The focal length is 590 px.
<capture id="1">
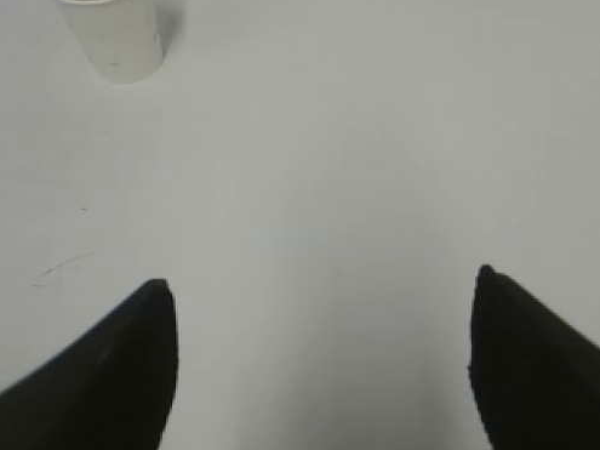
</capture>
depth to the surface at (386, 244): 37.6cm
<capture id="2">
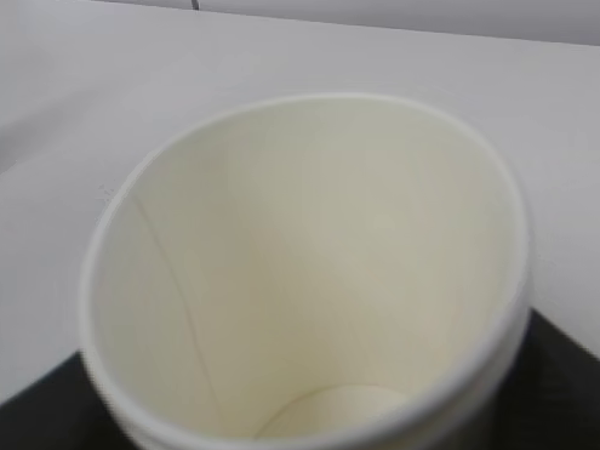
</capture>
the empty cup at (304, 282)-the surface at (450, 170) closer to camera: the surface at (450, 170)
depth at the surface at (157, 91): 37.9cm
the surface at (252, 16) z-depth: 46.0cm
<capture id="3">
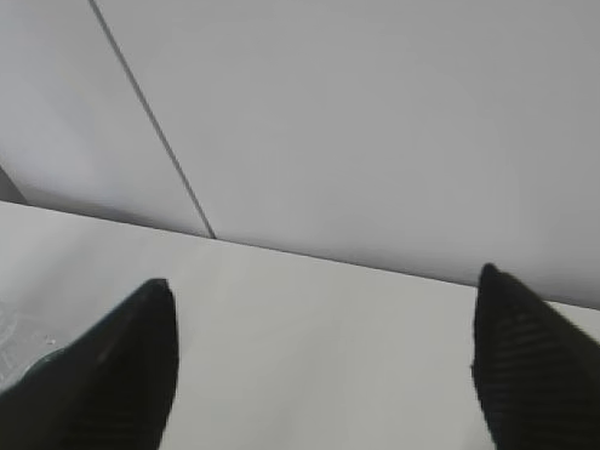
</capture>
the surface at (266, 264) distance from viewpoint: 61.4cm
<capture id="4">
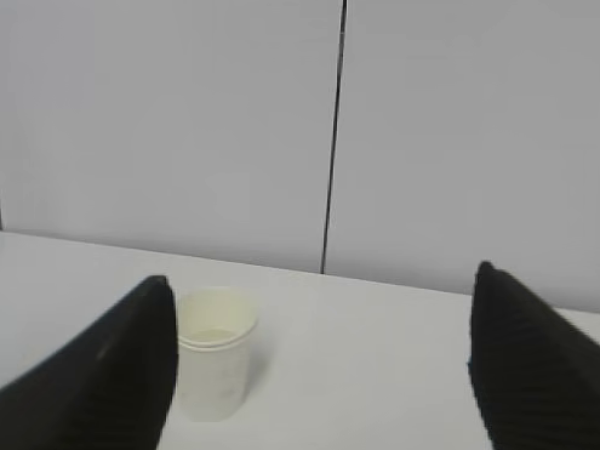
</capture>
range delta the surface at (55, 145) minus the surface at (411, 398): 18.2cm
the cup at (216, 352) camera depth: 46.4cm
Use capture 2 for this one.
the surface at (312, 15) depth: 43.9cm
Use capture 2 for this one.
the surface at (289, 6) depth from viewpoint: 44.8cm
